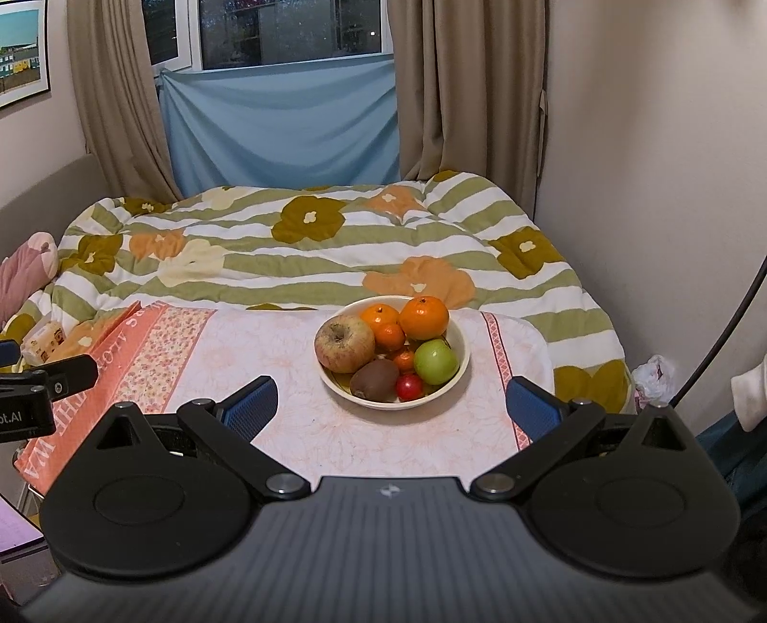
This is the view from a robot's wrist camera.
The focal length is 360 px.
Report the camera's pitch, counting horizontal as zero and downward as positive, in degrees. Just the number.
41
